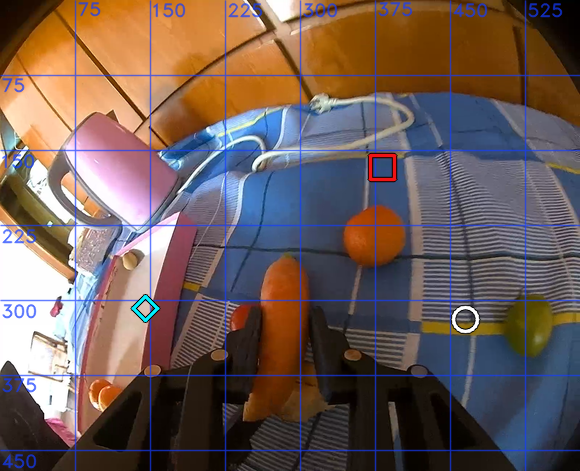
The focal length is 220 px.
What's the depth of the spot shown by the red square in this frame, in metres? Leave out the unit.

0.178

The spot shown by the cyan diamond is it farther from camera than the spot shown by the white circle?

yep

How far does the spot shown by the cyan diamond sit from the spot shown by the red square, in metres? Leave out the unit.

0.291

